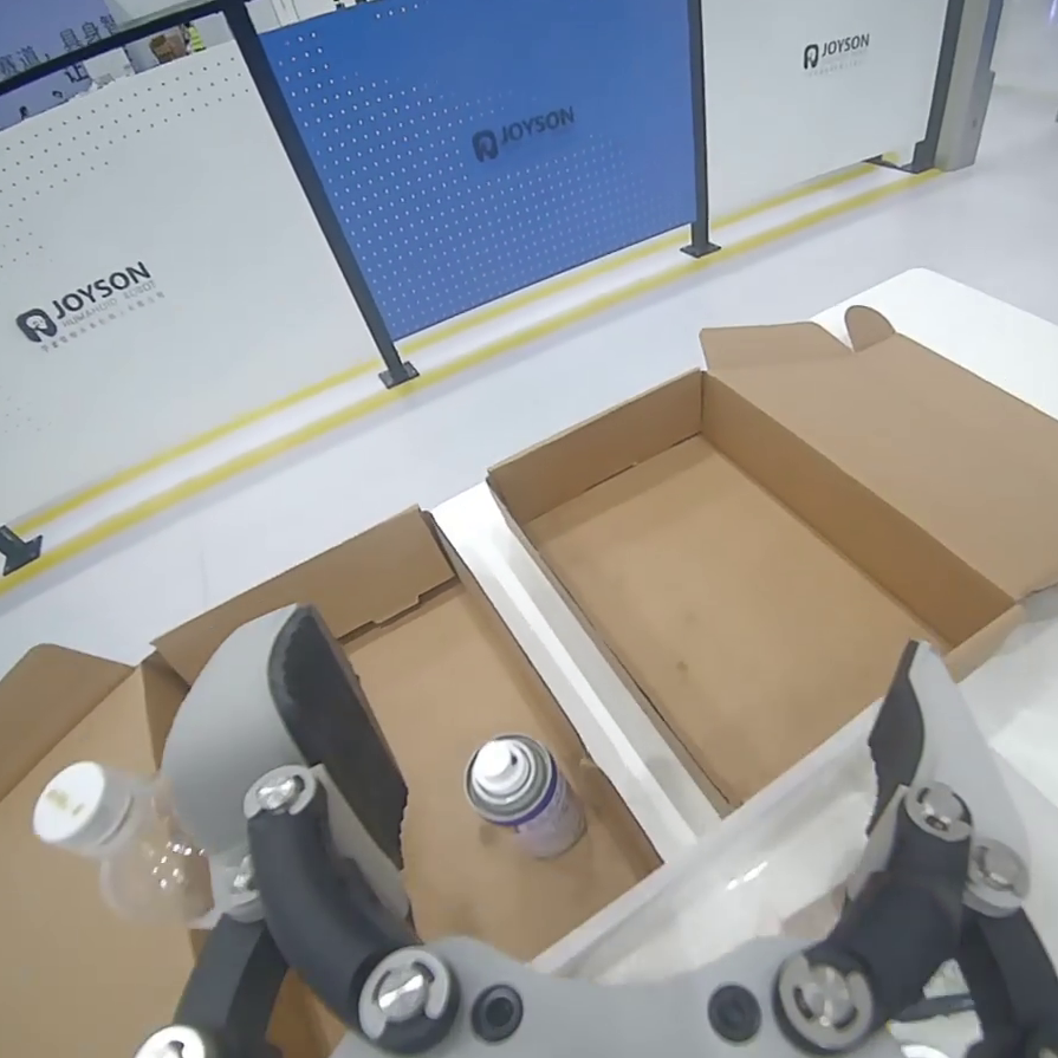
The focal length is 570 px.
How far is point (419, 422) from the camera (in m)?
2.010
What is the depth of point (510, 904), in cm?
32.5
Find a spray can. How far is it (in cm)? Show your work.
Location: (525, 797)
Edge pixels: (496, 826), (558, 764)
Apparent size = √((558 - 496)² + (826 - 764)²) = 88 px
Actual size ≈ 4.0 cm
Distance from the camera = focal length · actual size / apparent size = 570 · 4.0 / 88 = 25.9 cm
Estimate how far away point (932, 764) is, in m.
0.093
